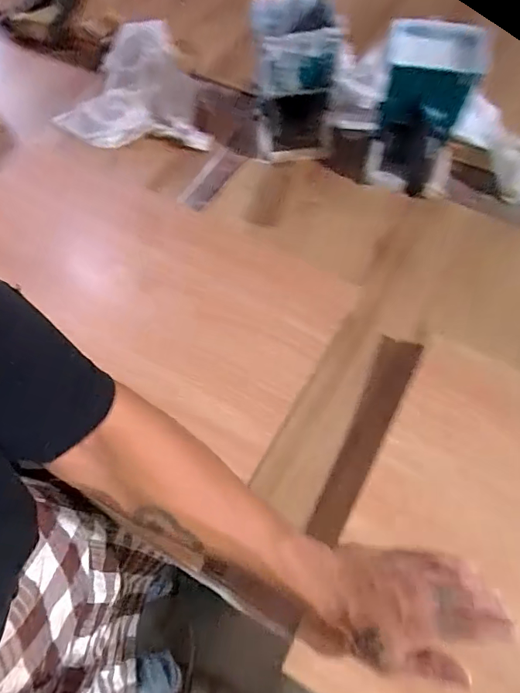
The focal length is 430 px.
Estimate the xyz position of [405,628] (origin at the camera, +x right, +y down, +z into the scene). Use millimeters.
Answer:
(116, 223, 342)

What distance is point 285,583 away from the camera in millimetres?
346

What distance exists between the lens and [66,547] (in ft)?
1.40

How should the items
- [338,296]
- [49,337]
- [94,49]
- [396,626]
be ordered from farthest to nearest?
[94,49]
[338,296]
[396,626]
[49,337]

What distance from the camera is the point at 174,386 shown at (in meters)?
0.50

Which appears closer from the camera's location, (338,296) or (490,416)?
(490,416)

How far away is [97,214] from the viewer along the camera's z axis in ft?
1.97

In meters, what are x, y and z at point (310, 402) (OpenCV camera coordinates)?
(0.059, 0.065, 0.499)

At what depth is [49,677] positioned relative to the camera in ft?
1.28

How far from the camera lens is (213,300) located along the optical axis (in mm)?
538

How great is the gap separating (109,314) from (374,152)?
16.46 inches

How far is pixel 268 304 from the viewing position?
1.792 feet

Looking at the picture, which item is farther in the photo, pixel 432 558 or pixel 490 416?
pixel 490 416

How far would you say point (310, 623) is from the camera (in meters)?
0.38

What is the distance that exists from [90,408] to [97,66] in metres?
0.69

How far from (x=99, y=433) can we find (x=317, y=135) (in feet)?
1.68

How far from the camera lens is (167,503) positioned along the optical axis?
0.31 metres

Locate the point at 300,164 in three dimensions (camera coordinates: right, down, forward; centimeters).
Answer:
(6.0, -26.8, 63.6)

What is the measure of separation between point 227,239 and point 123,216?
0.504 feet

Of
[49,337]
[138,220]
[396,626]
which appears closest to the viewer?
[49,337]

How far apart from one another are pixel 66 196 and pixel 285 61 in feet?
1.13

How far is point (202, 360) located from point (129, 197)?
28.0cm

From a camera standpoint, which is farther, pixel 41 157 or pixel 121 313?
pixel 41 157
